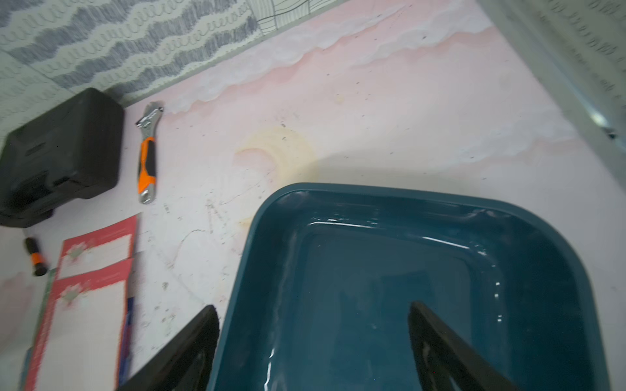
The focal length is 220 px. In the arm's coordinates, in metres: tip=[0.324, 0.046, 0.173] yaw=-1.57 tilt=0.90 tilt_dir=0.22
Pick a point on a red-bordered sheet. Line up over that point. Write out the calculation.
Red-bordered sheet: at (75, 359)
Going straight down, the gripper lands at: (350, 303)
Error right in the image: about -0.379 m
Error up in the image: about -0.071 m
Image right, in the arm's axes = (cos(yaw), sin(yaw)) = (cos(-1.57), sin(-1.57)) = (0.001, -1.000)
Image up, in the arm's axes = (-sin(yaw), cos(yaw)) = (1.000, 0.001)
Move = error right * image right + error up * image up = -0.379 * (0.001, -1.000) + (-0.071) * (1.000, 0.001) = (-0.071, 0.379) m
Target = tip + move = (0.324, 0.046) + (-0.071, 0.379) = (0.253, 0.425) m
Length of the move = sqrt((-0.071)^2 + 0.379^2) = 0.386 m
Lined up to begin with (within 0.02 m)? 0.386 >= 0.02, so no
